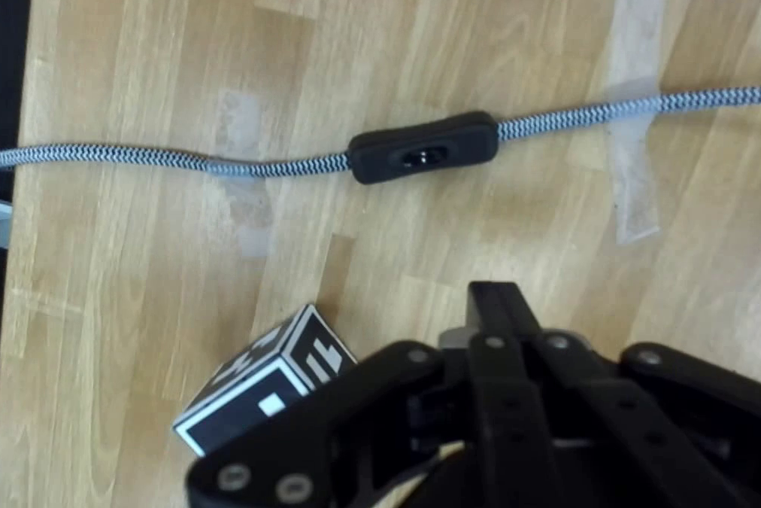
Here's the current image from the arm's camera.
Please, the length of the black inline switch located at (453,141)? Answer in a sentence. It's about 5.6 cm long.
